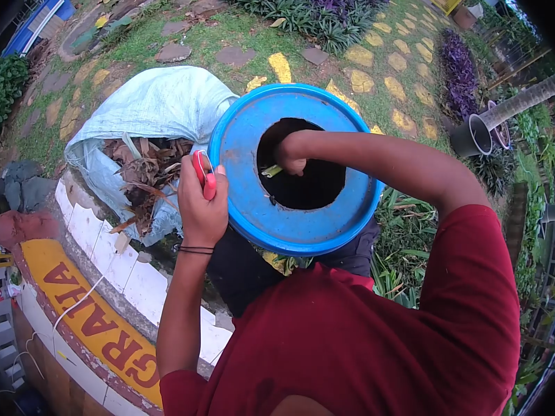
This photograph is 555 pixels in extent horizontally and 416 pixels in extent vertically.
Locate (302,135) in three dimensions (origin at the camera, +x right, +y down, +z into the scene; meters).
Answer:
(0.040, -0.114, 0.321)

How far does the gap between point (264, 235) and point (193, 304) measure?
162 millimetres

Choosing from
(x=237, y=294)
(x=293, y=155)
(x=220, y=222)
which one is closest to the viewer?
(x=220, y=222)

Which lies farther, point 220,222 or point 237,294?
point 237,294

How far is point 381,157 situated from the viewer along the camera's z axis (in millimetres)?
237

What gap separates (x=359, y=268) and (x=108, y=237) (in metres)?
1.181

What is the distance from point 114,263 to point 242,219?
1.027 meters

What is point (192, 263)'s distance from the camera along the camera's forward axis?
287mm

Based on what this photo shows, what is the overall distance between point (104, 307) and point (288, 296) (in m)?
1.087

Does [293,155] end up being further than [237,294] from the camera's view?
No

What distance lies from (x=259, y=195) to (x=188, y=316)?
22.8cm

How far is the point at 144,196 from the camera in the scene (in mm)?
532

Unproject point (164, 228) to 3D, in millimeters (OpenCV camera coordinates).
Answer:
(-330, 59, 558)

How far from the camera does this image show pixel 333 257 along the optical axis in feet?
1.912

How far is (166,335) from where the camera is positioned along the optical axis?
27.5cm

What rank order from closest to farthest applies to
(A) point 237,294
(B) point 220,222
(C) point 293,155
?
(B) point 220,222
(C) point 293,155
(A) point 237,294

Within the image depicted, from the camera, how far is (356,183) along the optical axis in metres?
0.362

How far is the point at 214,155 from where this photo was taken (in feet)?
1.020

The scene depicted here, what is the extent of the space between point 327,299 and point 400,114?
155.8 centimetres

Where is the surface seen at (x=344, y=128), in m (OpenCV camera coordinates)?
(0.129, -0.152, 0.376)

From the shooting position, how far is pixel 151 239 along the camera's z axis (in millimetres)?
570

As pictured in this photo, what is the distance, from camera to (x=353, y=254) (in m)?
0.565
